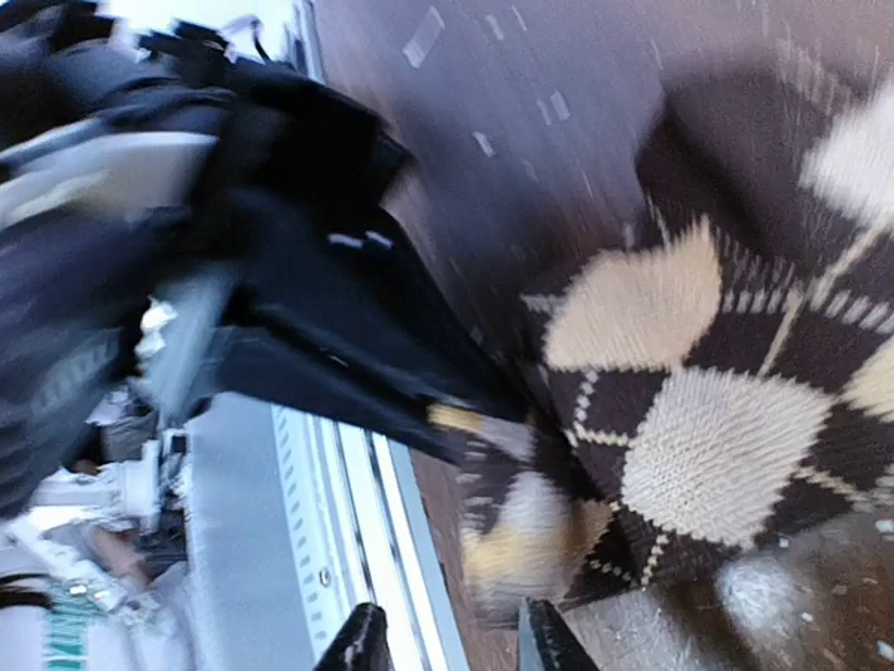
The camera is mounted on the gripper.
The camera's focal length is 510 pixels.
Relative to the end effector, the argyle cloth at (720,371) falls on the right.
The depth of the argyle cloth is 91 mm.
